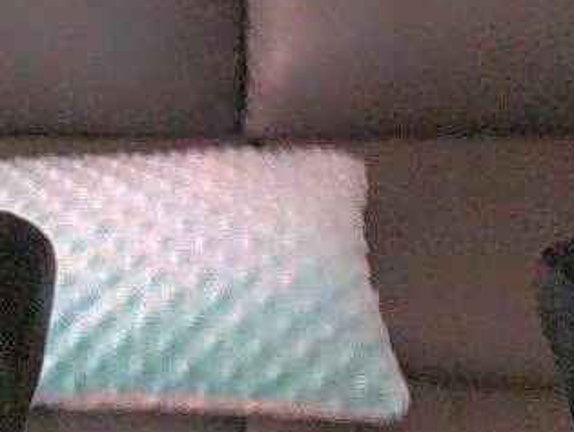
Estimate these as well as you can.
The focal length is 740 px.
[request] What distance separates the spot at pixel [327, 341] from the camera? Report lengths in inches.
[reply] 17.2 in
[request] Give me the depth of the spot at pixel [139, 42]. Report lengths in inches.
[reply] 28.5 in
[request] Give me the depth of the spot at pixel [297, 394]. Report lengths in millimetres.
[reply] 434 mm
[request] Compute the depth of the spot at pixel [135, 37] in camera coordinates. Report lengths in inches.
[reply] 28.5 in
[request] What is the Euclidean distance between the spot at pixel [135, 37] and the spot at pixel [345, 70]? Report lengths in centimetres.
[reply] 21.0 cm
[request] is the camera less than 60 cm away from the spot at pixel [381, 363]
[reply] yes
